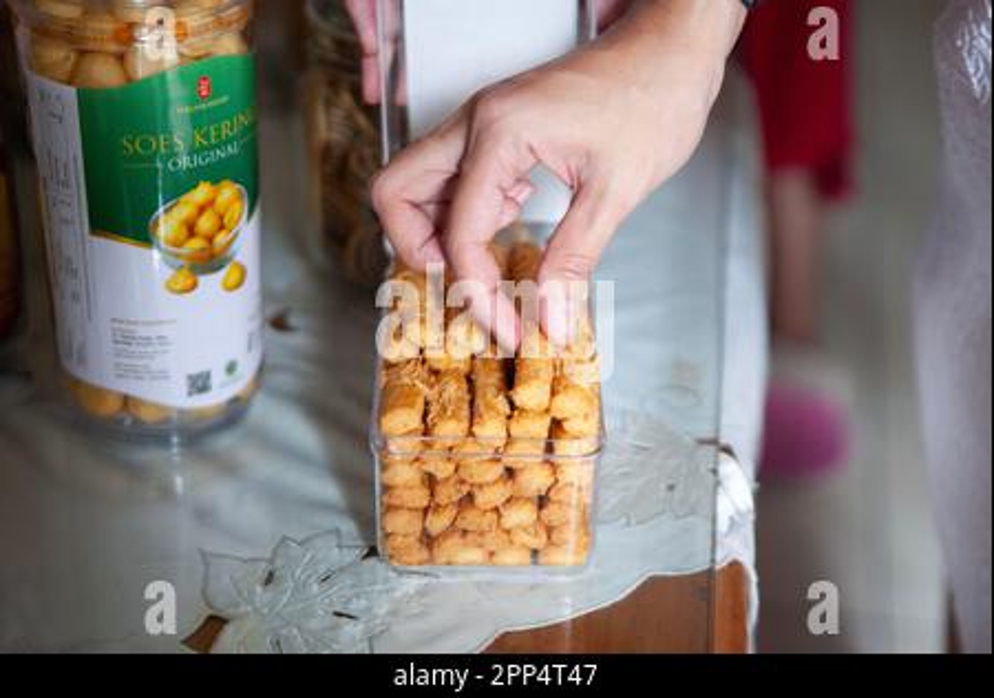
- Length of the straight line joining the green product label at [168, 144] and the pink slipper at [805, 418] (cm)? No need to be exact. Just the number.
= 88
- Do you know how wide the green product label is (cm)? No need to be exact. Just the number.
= 8
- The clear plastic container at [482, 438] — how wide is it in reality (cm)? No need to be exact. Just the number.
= 9
